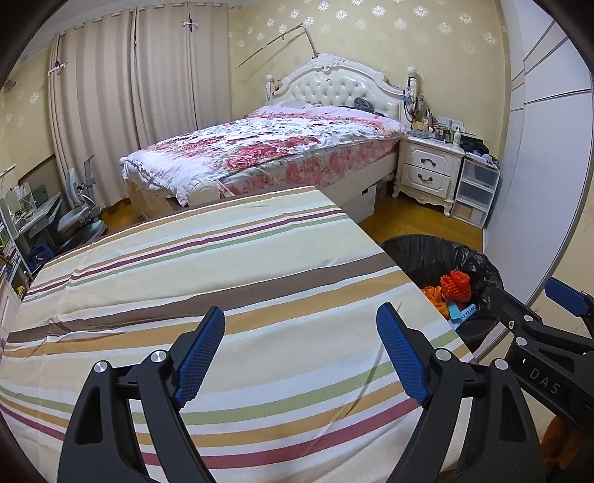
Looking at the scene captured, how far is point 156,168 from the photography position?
0.768 m

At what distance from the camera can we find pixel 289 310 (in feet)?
0.750

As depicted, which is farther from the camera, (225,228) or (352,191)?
(352,191)

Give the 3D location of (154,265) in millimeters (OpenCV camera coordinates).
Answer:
(-222, 24, 296)

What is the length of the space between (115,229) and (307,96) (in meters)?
2.527

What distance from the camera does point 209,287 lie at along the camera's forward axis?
0.849 feet

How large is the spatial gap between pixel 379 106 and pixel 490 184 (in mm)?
1239

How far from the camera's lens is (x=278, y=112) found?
2070mm

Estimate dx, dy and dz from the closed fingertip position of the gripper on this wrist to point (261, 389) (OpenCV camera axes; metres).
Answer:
(-0.032, 0.081, 0.032)

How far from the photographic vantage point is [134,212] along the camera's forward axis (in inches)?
74.45

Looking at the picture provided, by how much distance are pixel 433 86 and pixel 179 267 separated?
230.3cm

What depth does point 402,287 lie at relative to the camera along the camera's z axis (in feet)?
0.797

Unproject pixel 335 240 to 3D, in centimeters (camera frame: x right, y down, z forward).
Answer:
(5.0, -1.4, 32.1)

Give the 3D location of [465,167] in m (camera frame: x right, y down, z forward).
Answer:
(1.275, -0.640, 1.333)

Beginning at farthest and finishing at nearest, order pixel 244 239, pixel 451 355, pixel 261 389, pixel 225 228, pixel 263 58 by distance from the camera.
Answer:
pixel 263 58 → pixel 225 228 → pixel 244 239 → pixel 261 389 → pixel 451 355

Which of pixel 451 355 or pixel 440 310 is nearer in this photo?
pixel 451 355

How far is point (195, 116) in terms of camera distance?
7.837 ft

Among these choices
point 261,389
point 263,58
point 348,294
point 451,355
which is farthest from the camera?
point 263,58

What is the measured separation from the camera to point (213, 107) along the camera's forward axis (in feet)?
8.268

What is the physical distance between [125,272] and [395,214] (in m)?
1.704

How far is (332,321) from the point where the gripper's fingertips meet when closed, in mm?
98

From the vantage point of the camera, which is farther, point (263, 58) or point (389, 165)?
point (263, 58)

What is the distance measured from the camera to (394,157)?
161.9cm

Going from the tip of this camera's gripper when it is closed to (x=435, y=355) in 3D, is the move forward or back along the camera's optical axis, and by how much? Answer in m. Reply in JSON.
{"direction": "back", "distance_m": 0.063}

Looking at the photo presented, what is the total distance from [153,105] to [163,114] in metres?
0.193

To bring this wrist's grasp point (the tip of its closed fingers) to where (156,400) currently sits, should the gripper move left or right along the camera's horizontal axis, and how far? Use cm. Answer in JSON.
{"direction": "left", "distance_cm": 4.4}

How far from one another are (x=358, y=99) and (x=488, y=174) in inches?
53.96
